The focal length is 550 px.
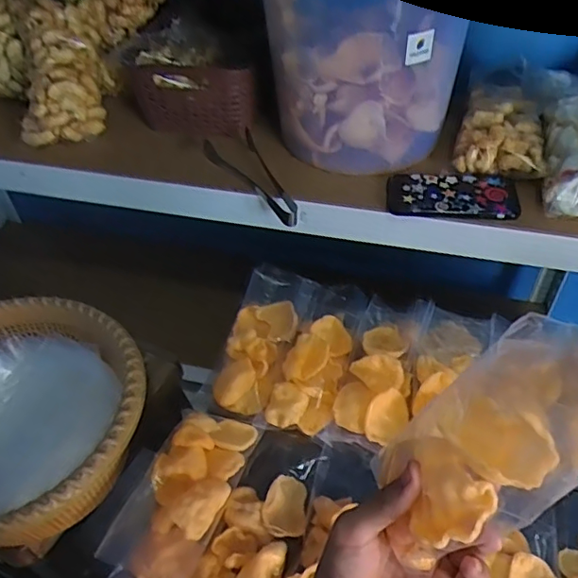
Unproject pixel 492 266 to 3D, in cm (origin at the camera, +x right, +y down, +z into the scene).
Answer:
(40.3, -4.3, 108.5)

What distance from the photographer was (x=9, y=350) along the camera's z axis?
0.604 meters

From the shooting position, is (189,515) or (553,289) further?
(553,289)

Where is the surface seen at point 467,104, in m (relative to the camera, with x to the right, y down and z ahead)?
(0.223, -0.228, 0.702)

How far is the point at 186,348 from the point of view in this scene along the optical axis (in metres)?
1.282

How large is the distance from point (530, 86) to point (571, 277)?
368mm

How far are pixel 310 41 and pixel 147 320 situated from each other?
2.421 ft

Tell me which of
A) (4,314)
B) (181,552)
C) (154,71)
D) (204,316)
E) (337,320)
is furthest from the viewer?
(204,316)

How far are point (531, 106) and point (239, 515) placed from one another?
1.900 ft

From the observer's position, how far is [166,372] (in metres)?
0.672

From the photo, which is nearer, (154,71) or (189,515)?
(189,515)

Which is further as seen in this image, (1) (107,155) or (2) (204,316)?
(2) (204,316)

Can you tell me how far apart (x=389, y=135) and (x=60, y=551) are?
599mm

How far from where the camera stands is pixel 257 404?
2.014ft

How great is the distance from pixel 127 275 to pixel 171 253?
9.8 cm

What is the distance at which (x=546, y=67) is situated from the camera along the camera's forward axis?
735 millimetres

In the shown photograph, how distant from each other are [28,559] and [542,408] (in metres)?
0.557

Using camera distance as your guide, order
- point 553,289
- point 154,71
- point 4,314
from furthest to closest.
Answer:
point 553,289
point 154,71
point 4,314

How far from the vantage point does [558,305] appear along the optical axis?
0.960 metres

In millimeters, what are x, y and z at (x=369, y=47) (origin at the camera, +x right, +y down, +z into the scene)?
(86, -254, 608)

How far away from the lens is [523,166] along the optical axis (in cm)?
64.0

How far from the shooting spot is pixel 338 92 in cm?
64.0

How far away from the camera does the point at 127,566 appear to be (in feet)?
1.674
